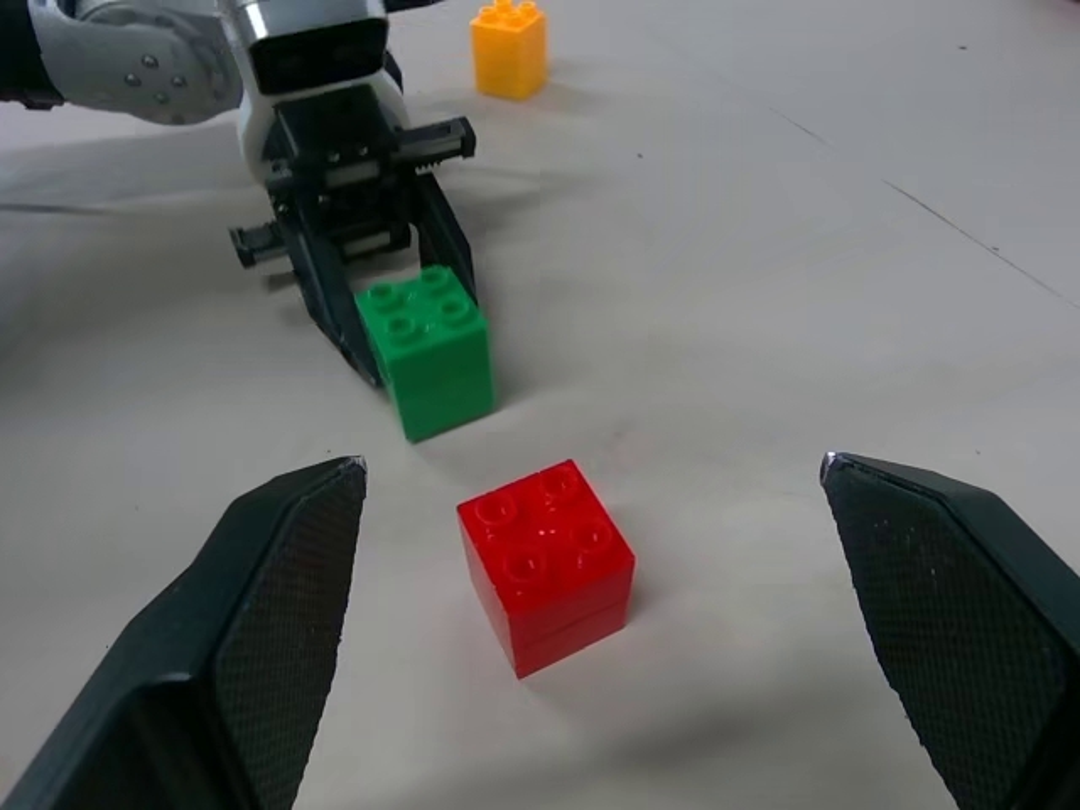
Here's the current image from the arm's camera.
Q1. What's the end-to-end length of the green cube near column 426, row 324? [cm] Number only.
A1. 4.8

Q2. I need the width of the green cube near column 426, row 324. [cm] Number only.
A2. 3.3

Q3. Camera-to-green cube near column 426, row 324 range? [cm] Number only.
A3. 19.8

